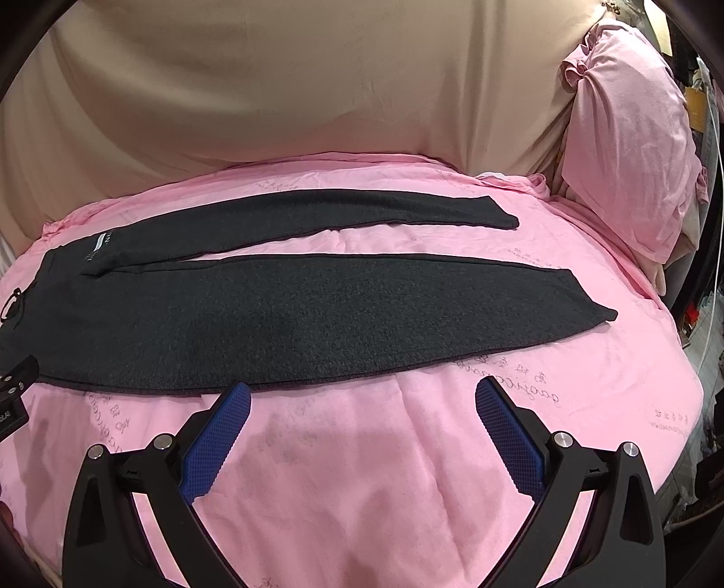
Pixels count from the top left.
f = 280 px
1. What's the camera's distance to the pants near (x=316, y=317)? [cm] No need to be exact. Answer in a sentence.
The pants near (x=316, y=317) sit about 24 cm away.
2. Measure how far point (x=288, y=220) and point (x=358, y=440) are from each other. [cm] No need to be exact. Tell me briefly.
Around 31 cm.
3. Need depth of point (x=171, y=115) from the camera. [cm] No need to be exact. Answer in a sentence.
Its depth is about 37 cm.
